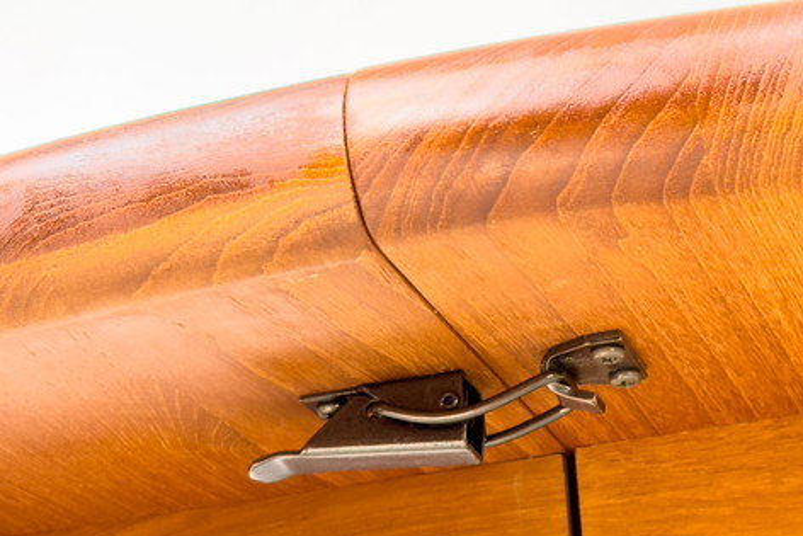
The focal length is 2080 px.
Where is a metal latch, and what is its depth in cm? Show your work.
Location: (446, 412)
Edge pixels: (249, 470), (640, 364)
Span in pixels = √((640 - 249)² + (470 - 364)²) = 405 px
Real span ≈ 8.0 cm
Distance = focal length · real span / span in pixels = 2080 · 8.0 / 405 = 41.1 cm
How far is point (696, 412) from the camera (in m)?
0.443
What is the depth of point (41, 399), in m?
0.426
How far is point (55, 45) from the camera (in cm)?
54.1
